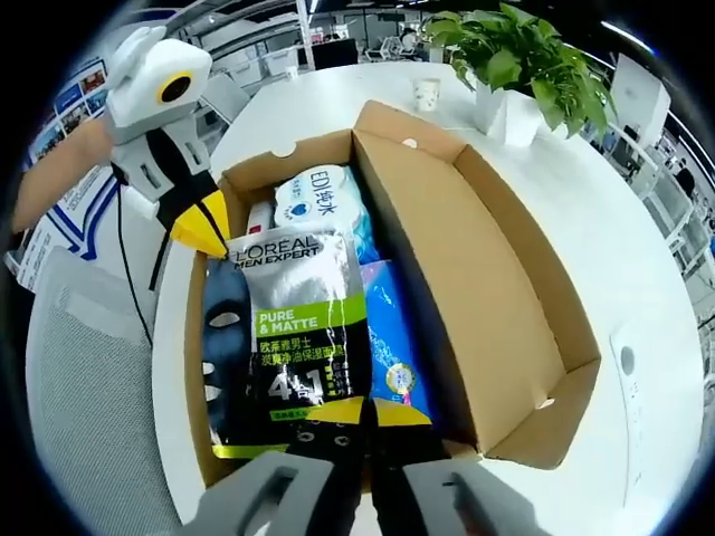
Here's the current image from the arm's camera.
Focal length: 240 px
(1) The spot at x=313, y=114 or the spot at x=380, y=332, farther from camera?
A. the spot at x=313, y=114 B. the spot at x=380, y=332
Solution: A
(2) The spot at x=487, y=314 or the spot at x=458, y=212, farther from camera?
A. the spot at x=487, y=314 B. the spot at x=458, y=212
Solution: B
(3) What's the range from the camera to the spot at x=257, y=444?
A. 7.6 inches B. 2.2 inches C. 1.2 inches D. 4.1 inches
Solution: D
(4) What distance separates the spot at x=188, y=409 from the camera?
A. 3.7 inches B. 13.2 inches C. 24.8 inches D. 7.0 inches
Solution: A
(5) What's the depth to the spot at x=456, y=437?
A. 2.2 inches B. 4.0 inches C. 0.7 inches D. 1.2 inches
Solution: B
(6) Please estimate how far the spot at x=458, y=212 lies from the spot at x=456, y=437.
A. 6.9 inches B. 4.4 inches C. 2.8 inches D. 1.7 inches
Solution: A
